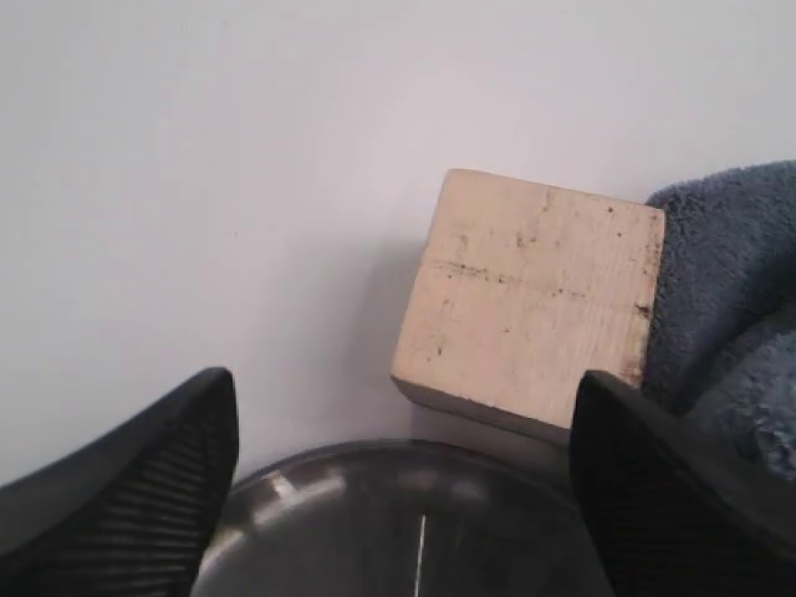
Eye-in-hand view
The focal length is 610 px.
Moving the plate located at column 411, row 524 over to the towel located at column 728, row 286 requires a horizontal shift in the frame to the right.
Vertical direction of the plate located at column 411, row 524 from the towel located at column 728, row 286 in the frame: down
